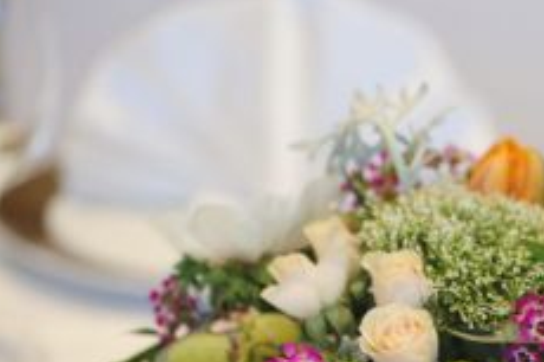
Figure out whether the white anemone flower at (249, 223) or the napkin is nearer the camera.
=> The white anemone flower.
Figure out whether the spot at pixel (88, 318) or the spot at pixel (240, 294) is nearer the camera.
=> The spot at pixel (240, 294).
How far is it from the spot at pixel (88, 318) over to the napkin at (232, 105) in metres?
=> Roughly 0.19 metres.
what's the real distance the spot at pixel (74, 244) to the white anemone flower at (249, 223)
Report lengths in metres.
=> Roughly 0.53 metres.
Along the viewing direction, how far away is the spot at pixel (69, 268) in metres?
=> Roughly 1.51 metres.
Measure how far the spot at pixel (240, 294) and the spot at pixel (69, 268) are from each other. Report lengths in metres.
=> Roughly 0.49 metres.
